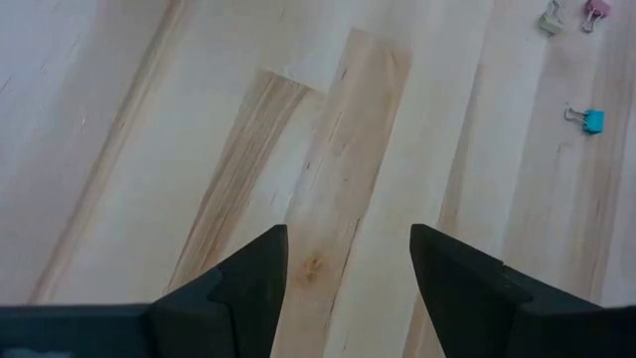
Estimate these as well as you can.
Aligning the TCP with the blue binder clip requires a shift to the right.
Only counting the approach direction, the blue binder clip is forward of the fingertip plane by 12.5 centimeters.
